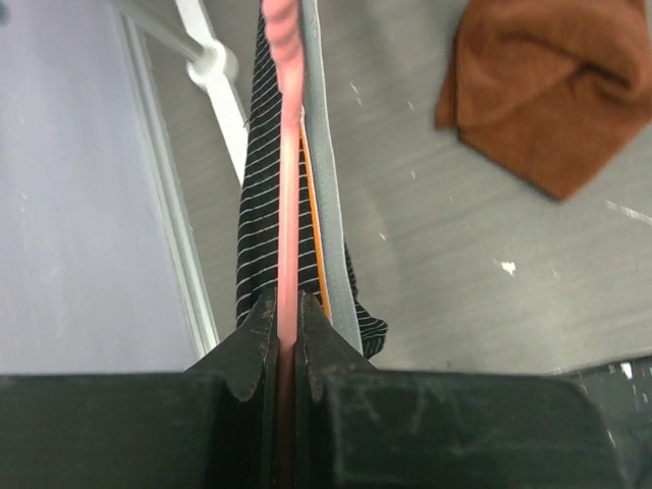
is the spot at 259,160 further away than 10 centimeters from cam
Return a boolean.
True

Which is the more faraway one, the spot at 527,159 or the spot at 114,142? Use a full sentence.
Between the spot at 114,142 and the spot at 527,159, the one that lies farther from the camera is the spot at 114,142.

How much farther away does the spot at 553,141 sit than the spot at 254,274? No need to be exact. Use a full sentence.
How much farther the spot at 553,141 is than the spot at 254,274 from the camera: 24 centimeters.

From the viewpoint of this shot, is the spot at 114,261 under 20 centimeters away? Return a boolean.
False

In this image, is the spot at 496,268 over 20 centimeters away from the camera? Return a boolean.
True

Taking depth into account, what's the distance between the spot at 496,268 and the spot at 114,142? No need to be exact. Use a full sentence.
The actual distance between the spot at 496,268 and the spot at 114,142 is close to 48 centimeters.

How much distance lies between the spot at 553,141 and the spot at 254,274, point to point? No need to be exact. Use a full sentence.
A straight line from the spot at 553,141 to the spot at 254,274 would be 34 centimeters long.

